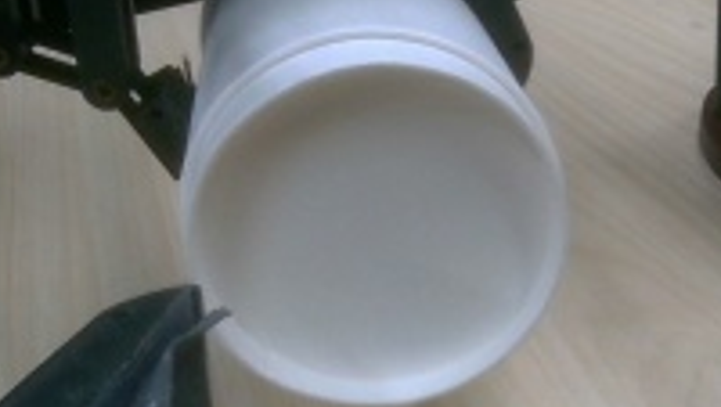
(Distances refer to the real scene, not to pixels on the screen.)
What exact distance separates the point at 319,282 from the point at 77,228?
0.667 ft

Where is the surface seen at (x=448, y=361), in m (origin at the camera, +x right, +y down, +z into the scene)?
(0.015, 0.026, 0.125)

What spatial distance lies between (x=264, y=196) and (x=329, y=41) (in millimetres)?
24

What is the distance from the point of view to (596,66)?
0.34 metres

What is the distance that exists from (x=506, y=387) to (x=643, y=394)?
0.04 meters

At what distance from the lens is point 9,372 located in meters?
0.24

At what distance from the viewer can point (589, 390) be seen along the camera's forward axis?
0.637 feet

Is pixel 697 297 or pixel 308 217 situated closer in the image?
pixel 308 217

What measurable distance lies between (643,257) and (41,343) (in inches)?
7.36

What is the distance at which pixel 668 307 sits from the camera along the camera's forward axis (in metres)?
0.21

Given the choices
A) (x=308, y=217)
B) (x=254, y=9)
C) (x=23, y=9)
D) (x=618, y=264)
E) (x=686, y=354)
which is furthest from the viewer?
(x=618, y=264)

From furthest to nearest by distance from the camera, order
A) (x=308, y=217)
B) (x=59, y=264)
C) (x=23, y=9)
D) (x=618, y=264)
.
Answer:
(x=59, y=264)
(x=618, y=264)
(x=23, y=9)
(x=308, y=217)

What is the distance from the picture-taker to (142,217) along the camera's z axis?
0.981ft

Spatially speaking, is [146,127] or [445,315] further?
[146,127]

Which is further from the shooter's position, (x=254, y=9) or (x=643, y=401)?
(x=643, y=401)

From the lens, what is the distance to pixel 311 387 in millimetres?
126

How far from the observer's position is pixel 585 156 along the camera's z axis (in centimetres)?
28.5

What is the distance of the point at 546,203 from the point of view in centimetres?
11.6

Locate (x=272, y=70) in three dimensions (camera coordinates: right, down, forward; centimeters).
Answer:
(-1.2, -1.8, 11.2)

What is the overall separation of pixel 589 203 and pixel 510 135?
160 millimetres

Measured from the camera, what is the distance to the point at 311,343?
12.4cm

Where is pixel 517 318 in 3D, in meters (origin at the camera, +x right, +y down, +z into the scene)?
(0.025, 0.019, 0.123)

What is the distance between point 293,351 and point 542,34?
0.959 ft
